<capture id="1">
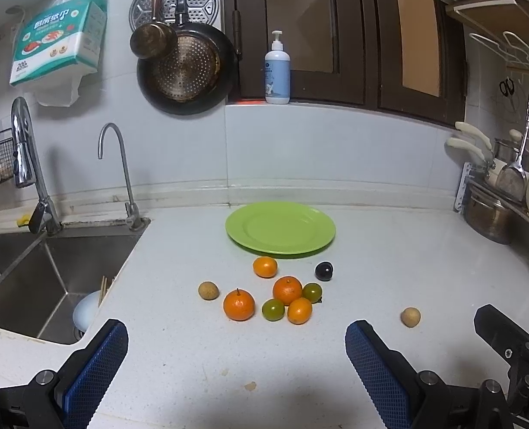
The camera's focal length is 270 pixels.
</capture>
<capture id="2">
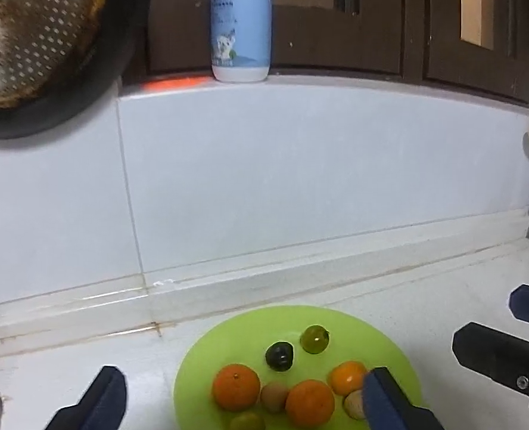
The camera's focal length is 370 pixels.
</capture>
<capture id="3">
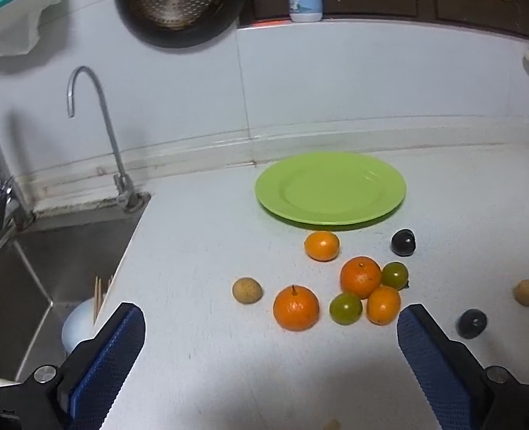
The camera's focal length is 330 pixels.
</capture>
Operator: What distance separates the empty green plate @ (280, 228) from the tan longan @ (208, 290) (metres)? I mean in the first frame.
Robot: 0.237
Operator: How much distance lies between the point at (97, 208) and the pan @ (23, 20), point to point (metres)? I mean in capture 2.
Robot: 0.191
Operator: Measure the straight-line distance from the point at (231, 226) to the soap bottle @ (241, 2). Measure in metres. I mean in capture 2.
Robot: 0.230
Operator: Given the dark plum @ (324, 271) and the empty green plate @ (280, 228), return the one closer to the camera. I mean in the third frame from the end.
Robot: dark plum
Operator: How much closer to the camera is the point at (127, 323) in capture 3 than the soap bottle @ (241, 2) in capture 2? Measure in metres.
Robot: 0.211
